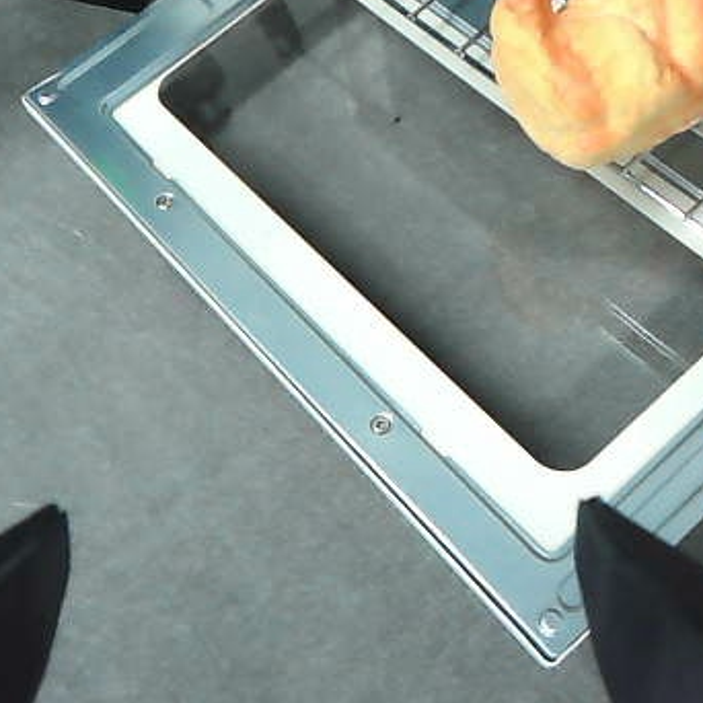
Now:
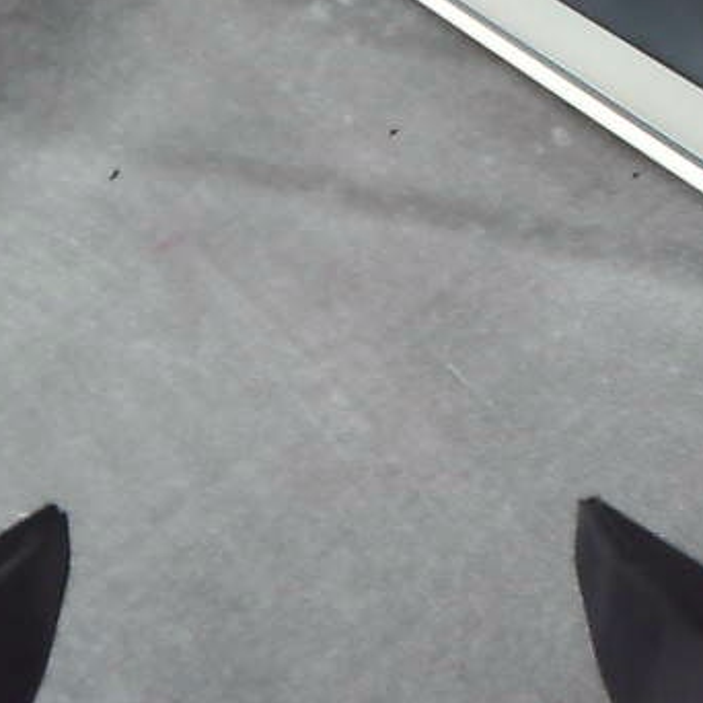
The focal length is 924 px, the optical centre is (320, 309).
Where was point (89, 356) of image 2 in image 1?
[90, 347]
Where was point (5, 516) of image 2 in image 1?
[5, 506]
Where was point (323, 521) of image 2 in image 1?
[322, 514]
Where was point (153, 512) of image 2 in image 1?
[152, 504]
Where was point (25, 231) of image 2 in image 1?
[27, 221]
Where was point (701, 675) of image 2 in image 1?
on the gripper
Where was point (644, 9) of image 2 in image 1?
hidden
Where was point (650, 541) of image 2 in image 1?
on the gripper
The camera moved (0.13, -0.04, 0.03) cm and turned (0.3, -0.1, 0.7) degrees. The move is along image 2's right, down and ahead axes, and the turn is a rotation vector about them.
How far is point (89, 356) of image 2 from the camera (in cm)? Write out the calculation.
Match in image 1: (90, 347)
Lens distortion: small
Corrected for the turn = (90, 347) rotated by (-0.3, 0.1, -0.7) degrees = (92, 355)
Shift in x = 92 − 89 = 3 px, too small to triangulate
Depth ≈ 37.2 cm
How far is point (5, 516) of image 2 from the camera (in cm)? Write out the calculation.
Match in image 1: (5, 506)
Lens distortion: small
Corrected for the turn = (5, 506) rotated by (-0.3, 0.1, -0.7) degrees = (9, 515)
Shift in x = 9 − 5 = 4 px, too small to triangulate
Depth ≈ 34.7 cm
